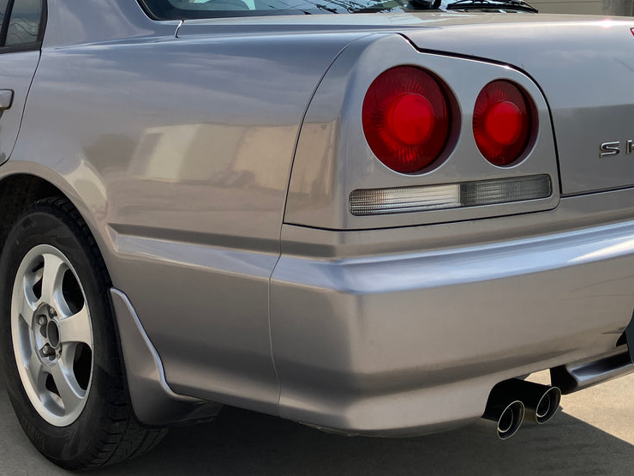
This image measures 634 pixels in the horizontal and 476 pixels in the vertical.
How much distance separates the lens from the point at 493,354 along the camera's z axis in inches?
74.0

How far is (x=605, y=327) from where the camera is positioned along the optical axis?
205 centimetres

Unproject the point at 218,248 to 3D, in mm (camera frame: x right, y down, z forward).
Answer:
(-199, 20, 1961)

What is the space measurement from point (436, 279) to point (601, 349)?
512mm

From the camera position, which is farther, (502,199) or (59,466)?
(59,466)

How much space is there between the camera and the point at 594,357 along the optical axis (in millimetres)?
2097

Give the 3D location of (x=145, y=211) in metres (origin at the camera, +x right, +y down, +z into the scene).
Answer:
(-0.38, -0.06, 2.10)

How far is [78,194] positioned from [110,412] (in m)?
0.52

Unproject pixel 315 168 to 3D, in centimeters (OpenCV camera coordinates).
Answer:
(0, -13, 178)

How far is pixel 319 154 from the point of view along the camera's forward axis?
5.83 feet

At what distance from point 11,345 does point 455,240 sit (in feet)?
4.56

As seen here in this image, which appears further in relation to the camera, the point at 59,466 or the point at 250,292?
the point at 59,466

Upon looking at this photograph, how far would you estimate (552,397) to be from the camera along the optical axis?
6.80 feet

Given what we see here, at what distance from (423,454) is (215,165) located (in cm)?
119

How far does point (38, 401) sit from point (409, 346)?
1254mm

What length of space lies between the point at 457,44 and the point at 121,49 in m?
0.84

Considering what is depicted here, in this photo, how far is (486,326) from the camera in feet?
6.05

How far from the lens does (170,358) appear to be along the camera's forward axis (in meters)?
2.11

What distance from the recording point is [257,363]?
1.93m

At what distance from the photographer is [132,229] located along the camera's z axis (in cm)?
213

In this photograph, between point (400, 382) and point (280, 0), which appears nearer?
point (400, 382)
